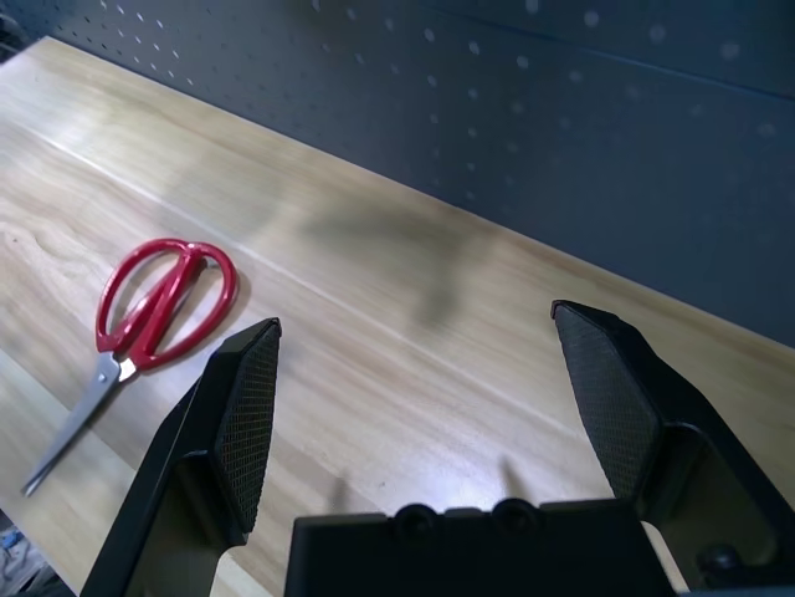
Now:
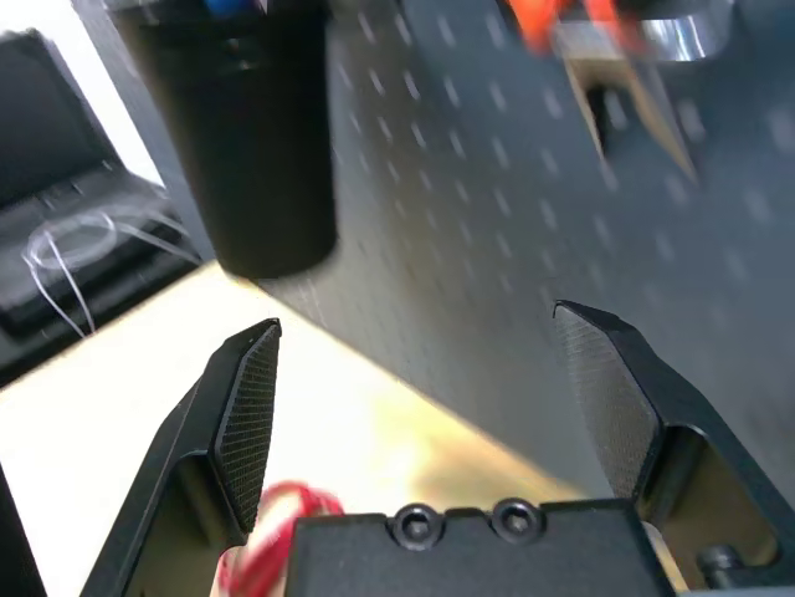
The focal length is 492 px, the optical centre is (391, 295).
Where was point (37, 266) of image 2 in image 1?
out of view
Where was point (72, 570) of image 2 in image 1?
out of view
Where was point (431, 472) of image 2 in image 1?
[326, 204]
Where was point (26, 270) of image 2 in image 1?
out of view
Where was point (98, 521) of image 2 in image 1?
out of view
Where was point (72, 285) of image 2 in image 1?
out of view
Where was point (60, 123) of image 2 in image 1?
out of view
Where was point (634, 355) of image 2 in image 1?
on the gripper
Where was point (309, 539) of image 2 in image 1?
on the gripper
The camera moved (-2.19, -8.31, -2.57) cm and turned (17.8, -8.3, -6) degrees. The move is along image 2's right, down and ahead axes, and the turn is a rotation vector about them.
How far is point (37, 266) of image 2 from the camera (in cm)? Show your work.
Match in image 1: out of view, so can't triangulate
Estimated depth: about 74.8 cm
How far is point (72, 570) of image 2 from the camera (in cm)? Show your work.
Match in image 1: out of view, so can't triangulate
Estimated depth: about 31.1 cm
